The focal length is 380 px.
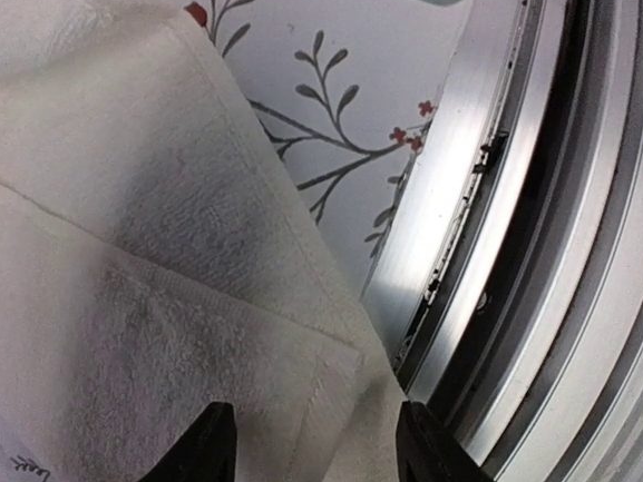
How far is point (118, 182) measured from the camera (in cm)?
10.4

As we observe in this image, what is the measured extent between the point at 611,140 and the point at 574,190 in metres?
0.021

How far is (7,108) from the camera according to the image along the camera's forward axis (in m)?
0.105

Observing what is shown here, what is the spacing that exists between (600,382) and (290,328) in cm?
10.1

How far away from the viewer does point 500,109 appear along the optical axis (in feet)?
0.318

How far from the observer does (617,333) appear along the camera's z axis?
0.304ft

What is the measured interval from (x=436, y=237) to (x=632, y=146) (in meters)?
0.072

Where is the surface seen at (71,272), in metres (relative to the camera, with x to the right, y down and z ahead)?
(-0.083, 0.011, 0.108)

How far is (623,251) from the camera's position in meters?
0.091

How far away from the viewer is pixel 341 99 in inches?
3.78

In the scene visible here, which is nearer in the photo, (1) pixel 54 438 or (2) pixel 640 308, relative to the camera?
(2) pixel 640 308

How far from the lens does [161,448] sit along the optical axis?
0.110 metres

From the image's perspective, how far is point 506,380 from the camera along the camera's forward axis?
3.86 inches

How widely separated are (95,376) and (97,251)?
0.045 metres

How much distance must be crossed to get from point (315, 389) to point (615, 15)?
0.502ft

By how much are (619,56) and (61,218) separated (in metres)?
0.190

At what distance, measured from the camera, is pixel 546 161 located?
0.339ft

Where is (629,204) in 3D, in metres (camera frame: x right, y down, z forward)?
(0.094, -0.010, 0.089)

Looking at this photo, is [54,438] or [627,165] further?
[54,438]

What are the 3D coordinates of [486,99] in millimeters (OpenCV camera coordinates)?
(46, -39, 94)
